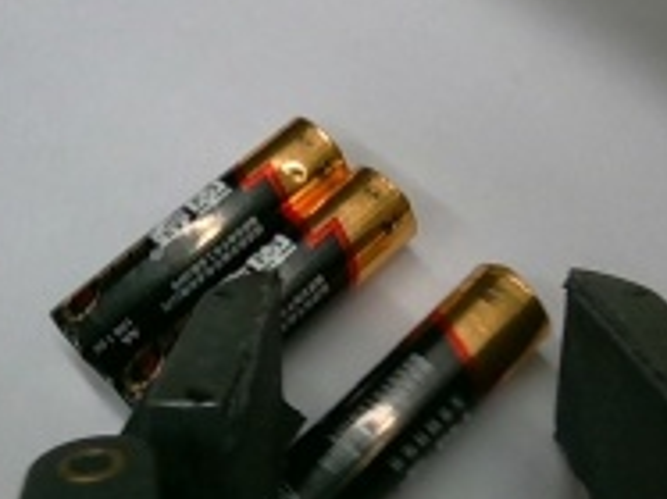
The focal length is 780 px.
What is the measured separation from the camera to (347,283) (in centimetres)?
11.5

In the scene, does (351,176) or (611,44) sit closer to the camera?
(351,176)

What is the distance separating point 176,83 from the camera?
5.69 inches

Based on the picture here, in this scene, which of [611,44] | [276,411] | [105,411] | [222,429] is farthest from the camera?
[611,44]

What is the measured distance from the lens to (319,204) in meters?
0.116

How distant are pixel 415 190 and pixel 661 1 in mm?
61

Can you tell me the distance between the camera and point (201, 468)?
6.5 centimetres

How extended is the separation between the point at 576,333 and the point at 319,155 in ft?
0.164

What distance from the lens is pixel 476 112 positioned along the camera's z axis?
0.439 feet

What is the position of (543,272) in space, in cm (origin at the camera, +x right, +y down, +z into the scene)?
(3.2, 0.4, 11.7)

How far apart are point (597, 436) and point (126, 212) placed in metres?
0.084

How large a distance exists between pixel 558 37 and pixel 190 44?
68 mm

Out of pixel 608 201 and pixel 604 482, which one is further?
pixel 608 201

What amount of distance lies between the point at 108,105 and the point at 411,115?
0.055 meters

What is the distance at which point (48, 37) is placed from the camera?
154 mm

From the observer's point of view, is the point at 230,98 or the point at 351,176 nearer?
the point at 351,176

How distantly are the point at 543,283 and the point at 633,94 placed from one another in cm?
4.1

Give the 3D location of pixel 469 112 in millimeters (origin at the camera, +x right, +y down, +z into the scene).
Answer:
(24, -24, 134)

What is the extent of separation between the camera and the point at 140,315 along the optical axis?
0.110m

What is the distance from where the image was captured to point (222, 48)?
5.82 inches

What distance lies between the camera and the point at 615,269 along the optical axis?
0.380 feet

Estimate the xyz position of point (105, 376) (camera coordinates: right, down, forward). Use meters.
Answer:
(-0.032, 0.018, 0.108)

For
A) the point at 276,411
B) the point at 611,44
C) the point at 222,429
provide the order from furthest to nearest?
the point at 611,44, the point at 276,411, the point at 222,429
